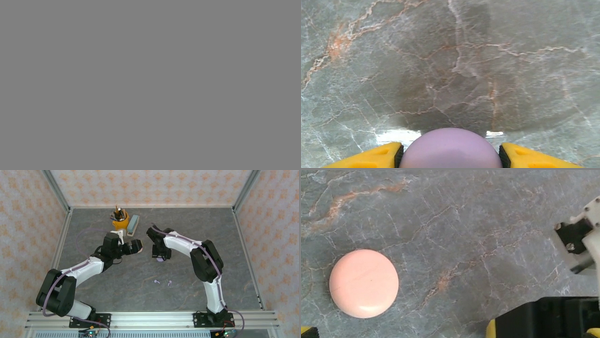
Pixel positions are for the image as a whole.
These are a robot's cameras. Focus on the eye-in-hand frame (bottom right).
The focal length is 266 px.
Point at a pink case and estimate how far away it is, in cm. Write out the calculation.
Position in the image: (364, 283)
Endpoints: (339, 259), (388, 308)
Apparent span = sqrt((388 - 339)^2 + (308 - 259)^2) = 69 px
Actual span: about 4.9 cm
Distance = focal length * actual span / apparent span = 266 * 4.9 / 69 = 18.9 cm
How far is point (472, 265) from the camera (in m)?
0.278
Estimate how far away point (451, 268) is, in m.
0.261
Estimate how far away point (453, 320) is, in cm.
24.2
